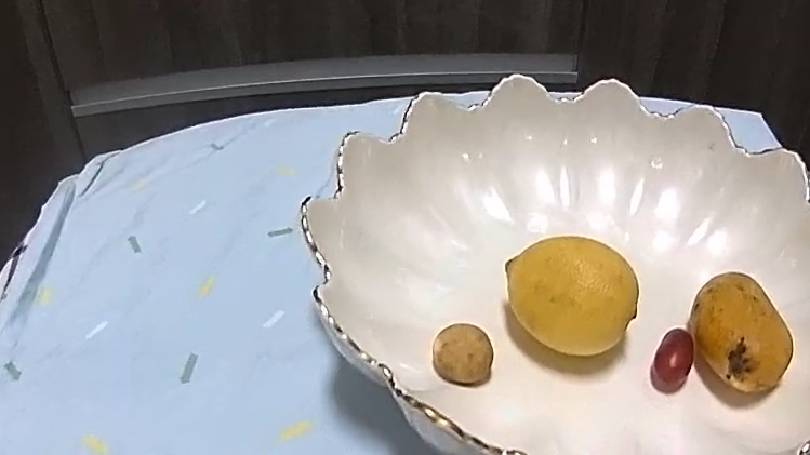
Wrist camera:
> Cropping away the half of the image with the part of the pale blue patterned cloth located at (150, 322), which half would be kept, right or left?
Right.
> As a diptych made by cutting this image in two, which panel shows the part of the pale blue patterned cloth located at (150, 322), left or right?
Left.
